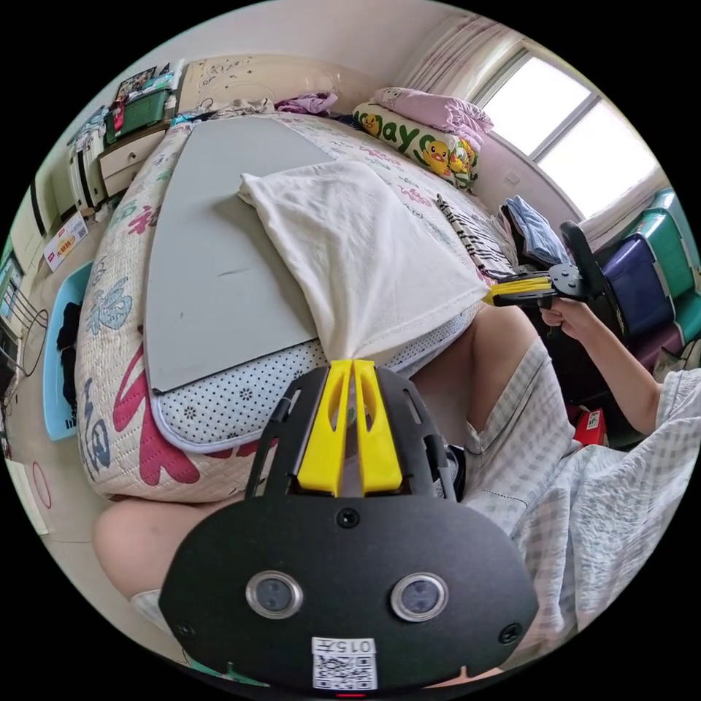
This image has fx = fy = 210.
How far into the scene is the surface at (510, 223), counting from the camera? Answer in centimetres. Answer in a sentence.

The surface at (510, 223) sits about 63.3 cm away.

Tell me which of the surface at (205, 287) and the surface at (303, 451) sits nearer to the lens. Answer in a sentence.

The nearer one is the surface at (303, 451).

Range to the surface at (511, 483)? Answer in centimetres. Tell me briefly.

Close to 15.8 cm.

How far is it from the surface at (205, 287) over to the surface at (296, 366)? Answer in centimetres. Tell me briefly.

Estimated: 12.4 cm.

